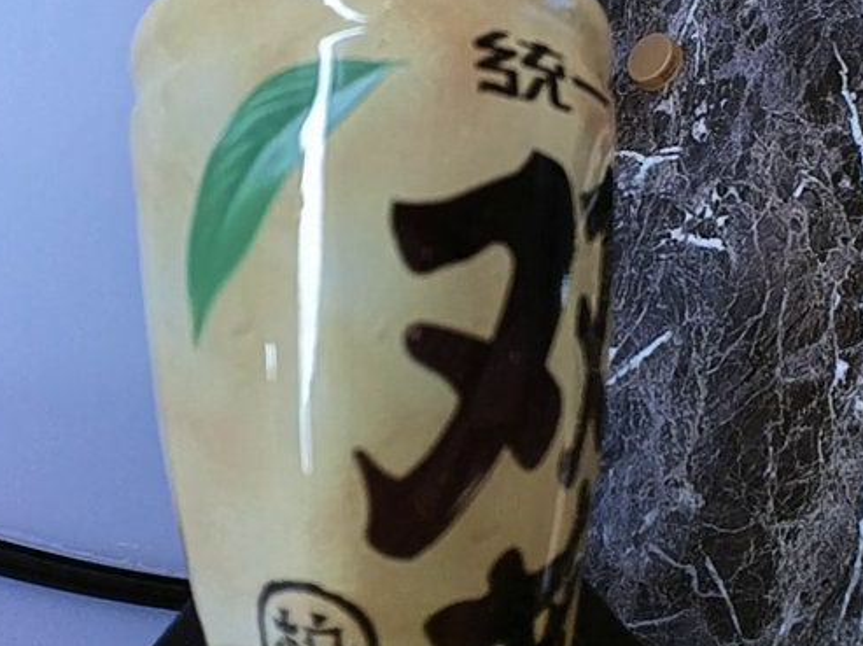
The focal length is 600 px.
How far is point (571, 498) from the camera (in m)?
0.06
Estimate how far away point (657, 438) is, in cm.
28.1
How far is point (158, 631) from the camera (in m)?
0.06
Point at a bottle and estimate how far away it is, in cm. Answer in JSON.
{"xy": [373, 116], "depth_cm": 5.6}
